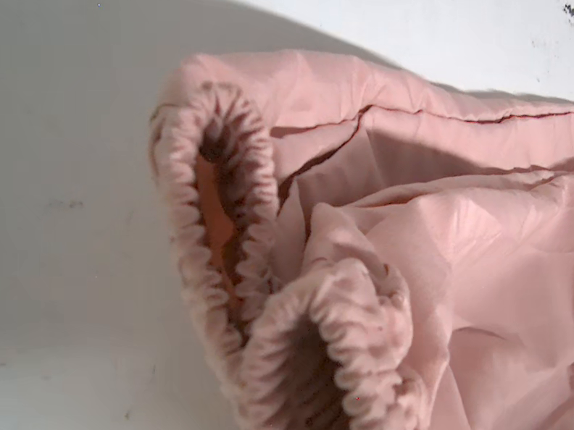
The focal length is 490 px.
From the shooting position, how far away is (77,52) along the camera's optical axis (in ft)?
0.682

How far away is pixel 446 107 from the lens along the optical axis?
0.286 metres

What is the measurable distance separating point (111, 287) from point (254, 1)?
0.473ft

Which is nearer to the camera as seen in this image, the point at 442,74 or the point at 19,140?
the point at 19,140

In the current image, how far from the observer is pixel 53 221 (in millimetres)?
190

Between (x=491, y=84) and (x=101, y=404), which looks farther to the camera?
(x=491, y=84)

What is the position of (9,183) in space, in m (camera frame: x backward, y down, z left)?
(-0.186, -0.008, 0.092)

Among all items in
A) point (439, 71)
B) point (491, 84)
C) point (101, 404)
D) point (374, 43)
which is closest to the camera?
point (101, 404)

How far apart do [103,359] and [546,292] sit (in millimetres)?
256

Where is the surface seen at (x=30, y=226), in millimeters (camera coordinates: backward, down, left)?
(-186, 6, 86)

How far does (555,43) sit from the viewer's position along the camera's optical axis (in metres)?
0.408

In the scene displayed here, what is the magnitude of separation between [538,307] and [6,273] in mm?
276

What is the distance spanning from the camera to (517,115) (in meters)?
0.338

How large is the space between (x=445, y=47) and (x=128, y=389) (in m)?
0.271

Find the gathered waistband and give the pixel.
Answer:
[331, 401]

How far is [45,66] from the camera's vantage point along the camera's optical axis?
0.201 m

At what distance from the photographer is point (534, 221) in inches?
11.30

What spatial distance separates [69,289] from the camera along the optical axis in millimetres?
187
